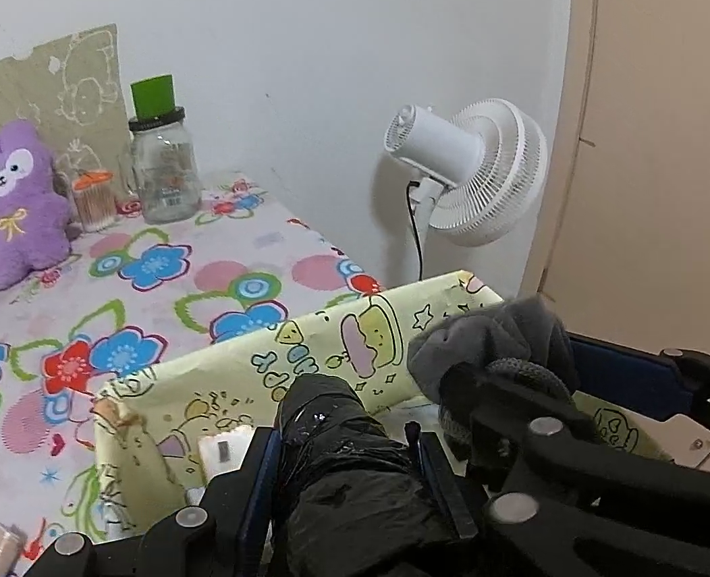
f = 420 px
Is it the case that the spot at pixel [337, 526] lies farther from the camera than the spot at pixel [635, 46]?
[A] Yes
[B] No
[B]

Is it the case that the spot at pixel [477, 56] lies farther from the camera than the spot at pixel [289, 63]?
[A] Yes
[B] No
[A]

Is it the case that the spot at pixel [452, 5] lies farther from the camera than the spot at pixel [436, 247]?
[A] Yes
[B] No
[B]

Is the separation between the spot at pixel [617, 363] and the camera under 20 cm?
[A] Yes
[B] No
[A]

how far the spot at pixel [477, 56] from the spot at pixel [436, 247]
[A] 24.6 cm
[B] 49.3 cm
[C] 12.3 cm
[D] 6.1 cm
[B]

